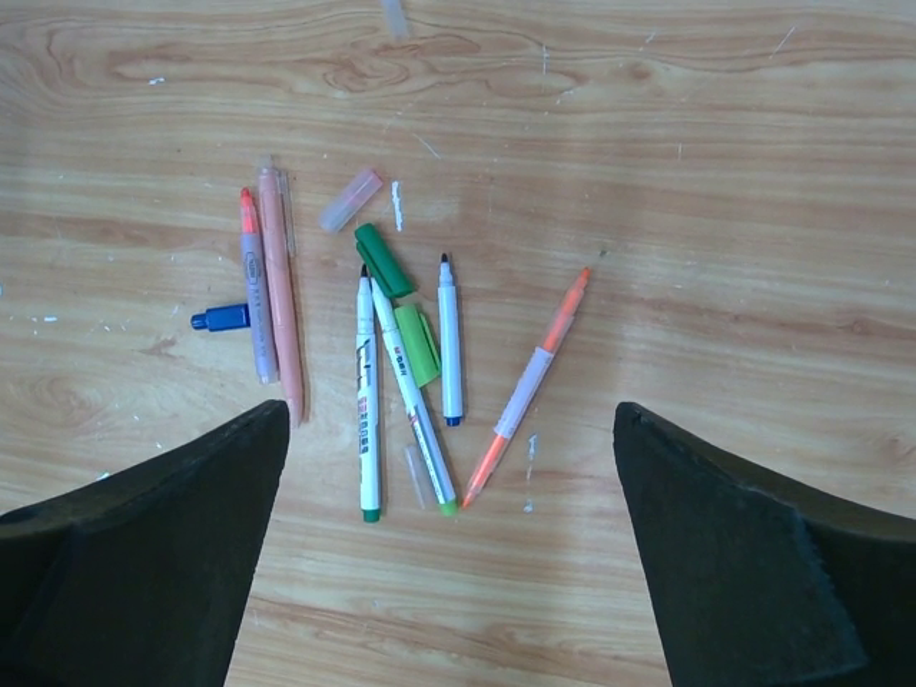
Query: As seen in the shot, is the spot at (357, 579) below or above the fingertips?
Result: In the shot, the spot at (357, 579) is below the fingertips.
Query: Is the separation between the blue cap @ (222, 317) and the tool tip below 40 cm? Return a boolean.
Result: true
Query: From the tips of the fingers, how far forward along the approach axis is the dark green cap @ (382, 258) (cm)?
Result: Depth-wise, along the approach, the dark green cap @ (382, 258) lies in front of the fingers by 13.3 cm.
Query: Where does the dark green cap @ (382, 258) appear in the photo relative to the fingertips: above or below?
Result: The dark green cap @ (382, 258) appears above the fingertips in the photo.
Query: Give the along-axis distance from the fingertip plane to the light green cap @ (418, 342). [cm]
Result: The forward offset of the light green cap @ (418, 342) from the gripper's fingertips along the gripper's pointing direction is 10.1 cm.
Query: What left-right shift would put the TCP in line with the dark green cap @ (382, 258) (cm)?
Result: The horizontal offset in the image from the tool tip to the dark green cap @ (382, 258) is 3.0 cm left.
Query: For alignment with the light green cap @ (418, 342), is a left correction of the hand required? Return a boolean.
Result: true
